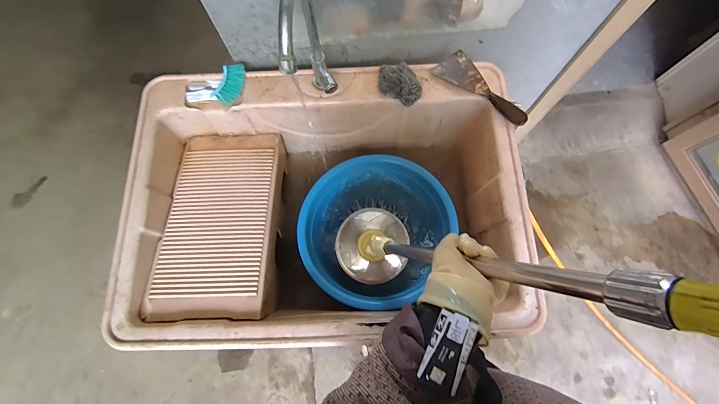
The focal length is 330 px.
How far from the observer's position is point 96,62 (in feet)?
5.231

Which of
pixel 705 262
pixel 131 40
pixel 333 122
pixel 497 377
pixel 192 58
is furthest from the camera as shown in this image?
pixel 192 58

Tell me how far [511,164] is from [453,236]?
0.299m

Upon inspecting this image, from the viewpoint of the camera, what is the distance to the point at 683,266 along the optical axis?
1.404m

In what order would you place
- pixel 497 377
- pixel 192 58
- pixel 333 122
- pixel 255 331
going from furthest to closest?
1. pixel 192 58
2. pixel 333 122
3. pixel 255 331
4. pixel 497 377

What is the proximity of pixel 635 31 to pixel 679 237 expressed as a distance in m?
0.932

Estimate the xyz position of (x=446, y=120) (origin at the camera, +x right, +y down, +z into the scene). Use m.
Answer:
(0.202, -0.189, 0.779)

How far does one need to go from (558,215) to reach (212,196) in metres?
1.363

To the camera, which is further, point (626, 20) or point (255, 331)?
point (626, 20)

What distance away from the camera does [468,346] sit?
0.940 ft

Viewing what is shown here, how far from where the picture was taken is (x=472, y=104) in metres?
0.720

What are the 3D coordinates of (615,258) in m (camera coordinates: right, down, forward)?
(1.079, 0.239, 1.411)

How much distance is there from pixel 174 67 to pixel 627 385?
99.98 inches

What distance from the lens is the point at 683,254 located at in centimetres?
141.0

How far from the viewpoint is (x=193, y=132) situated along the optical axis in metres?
0.798

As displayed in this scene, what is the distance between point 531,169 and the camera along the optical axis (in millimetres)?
1506

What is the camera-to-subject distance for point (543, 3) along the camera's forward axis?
2.297 ft

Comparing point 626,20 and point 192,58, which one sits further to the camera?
point 192,58

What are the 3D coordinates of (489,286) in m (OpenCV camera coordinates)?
(0.136, 0.088, 0.351)

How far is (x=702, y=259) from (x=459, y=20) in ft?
4.987

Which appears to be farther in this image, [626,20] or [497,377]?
[626,20]

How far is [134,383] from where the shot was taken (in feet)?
4.196

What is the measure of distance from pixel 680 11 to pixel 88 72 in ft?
9.156
